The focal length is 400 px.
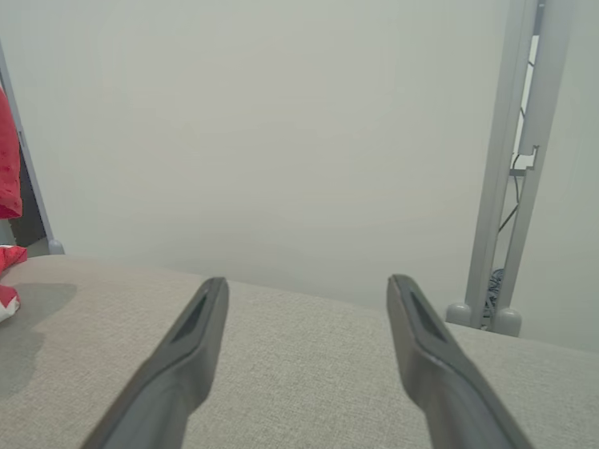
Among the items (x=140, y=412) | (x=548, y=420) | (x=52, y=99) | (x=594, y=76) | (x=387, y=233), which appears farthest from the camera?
(x=52, y=99)

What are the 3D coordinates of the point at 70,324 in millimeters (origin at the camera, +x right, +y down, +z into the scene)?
(-216, 95, 371)

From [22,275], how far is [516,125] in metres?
0.664

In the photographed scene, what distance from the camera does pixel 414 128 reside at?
22.12 inches

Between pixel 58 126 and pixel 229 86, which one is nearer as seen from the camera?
pixel 229 86

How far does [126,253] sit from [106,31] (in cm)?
43.9

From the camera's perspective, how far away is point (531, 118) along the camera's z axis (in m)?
0.510

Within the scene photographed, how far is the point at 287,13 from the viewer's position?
1.852 ft

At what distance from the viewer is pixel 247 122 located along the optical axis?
64.7 centimetres

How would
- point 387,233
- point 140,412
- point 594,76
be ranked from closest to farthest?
point 140,412 < point 594,76 < point 387,233

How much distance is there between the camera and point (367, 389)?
28.0cm

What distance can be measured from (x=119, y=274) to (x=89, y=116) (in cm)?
42.2

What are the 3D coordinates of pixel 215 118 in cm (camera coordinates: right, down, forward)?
(-14.2, -18.0, 66.5)

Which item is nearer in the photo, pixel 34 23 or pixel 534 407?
pixel 534 407

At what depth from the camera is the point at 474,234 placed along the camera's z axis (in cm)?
58.5

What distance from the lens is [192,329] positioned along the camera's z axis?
0.085 metres

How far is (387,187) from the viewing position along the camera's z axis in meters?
0.605

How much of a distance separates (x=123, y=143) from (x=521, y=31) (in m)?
0.676

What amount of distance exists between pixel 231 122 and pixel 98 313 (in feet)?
1.249

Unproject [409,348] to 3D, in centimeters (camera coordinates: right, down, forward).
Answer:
(2.3, 2.6, 8.2)

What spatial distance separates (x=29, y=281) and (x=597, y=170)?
0.725 metres

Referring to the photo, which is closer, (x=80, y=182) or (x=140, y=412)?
(x=140, y=412)

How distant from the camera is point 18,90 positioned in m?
0.799
